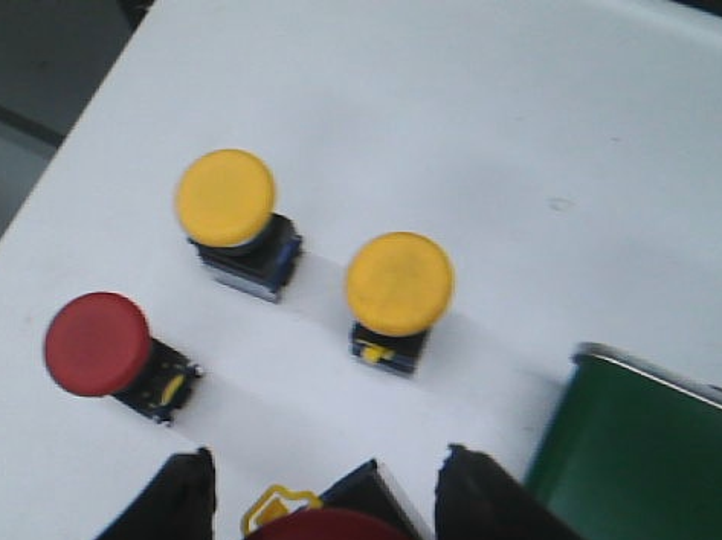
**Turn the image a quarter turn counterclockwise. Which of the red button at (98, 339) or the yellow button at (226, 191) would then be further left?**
the yellow button

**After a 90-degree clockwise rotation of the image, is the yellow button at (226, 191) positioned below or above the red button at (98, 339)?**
below

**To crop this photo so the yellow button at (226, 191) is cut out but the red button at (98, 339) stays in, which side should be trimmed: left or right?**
right

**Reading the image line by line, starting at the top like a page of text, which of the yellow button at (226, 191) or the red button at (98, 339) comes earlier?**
the yellow button

